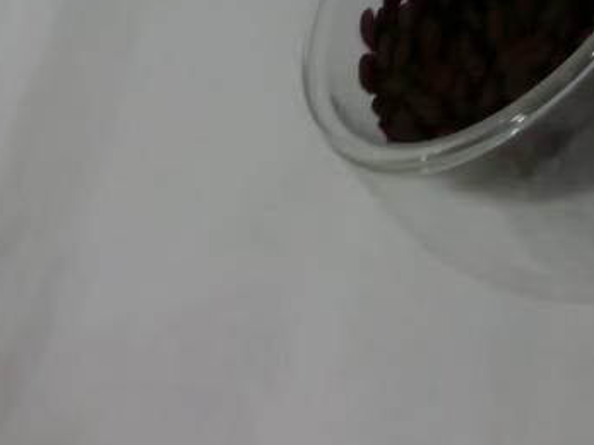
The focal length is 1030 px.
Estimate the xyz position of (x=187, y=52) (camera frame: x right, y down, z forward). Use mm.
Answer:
(-43, -67, 405)

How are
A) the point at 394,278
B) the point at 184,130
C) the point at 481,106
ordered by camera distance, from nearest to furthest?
the point at 481,106 < the point at 394,278 < the point at 184,130

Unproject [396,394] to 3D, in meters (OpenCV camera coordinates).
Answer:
(0.024, 0.043, 0.263)

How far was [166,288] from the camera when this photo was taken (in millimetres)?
352

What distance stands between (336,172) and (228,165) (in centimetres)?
5.5

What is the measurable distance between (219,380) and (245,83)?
0.364 feet

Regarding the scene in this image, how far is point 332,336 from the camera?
287 mm

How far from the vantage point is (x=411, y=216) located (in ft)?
0.93

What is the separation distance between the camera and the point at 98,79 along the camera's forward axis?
45.3cm

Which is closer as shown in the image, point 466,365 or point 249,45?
point 466,365

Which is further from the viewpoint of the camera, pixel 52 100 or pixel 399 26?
pixel 52 100

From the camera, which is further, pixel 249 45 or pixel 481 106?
pixel 249 45

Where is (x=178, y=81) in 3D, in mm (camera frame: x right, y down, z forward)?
(-46, -55, 401)

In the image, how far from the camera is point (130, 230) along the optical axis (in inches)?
15.12

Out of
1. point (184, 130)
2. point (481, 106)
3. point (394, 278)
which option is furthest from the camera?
point (184, 130)

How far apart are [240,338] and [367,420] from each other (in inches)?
2.39

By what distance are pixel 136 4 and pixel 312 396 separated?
0.24m

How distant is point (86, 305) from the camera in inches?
15.17

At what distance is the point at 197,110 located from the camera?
38.2 centimetres

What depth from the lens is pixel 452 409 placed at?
0.817ft

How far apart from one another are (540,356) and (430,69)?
73 millimetres

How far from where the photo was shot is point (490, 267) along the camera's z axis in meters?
0.26

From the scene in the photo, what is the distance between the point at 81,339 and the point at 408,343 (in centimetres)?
15.6
